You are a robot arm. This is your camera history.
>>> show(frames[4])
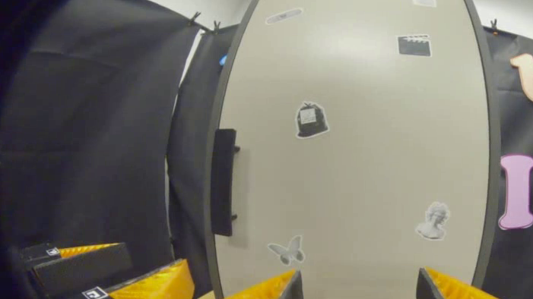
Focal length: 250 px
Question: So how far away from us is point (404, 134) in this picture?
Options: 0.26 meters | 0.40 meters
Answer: 0.26 meters

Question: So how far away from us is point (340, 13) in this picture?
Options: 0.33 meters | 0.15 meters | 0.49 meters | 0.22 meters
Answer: 0.33 meters

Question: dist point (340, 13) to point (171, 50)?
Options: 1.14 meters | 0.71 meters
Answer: 1.14 meters

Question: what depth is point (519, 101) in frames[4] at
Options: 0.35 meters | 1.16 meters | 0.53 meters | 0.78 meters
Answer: 0.53 meters

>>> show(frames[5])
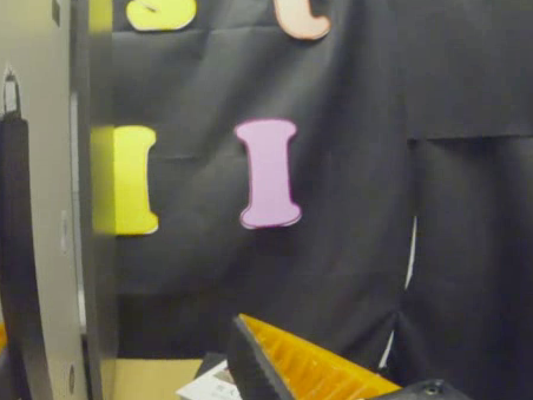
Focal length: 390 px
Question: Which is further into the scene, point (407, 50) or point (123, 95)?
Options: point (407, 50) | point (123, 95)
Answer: point (407, 50)

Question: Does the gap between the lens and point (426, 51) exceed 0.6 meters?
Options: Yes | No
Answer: Yes

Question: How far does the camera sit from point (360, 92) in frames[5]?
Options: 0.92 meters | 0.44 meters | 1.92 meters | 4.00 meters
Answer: 0.92 meters

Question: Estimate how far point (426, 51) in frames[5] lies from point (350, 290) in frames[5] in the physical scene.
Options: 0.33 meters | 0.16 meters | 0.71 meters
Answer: 0.71 meters

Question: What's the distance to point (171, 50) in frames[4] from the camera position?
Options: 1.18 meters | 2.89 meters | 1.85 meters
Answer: 1.18 meters

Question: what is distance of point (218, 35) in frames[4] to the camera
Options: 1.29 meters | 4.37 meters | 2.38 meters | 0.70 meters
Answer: 1.29 meters

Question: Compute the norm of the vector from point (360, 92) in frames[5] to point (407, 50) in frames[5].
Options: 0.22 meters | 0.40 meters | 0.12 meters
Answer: 0.22 meters

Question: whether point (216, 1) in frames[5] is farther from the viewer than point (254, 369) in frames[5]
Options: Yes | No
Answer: Yes

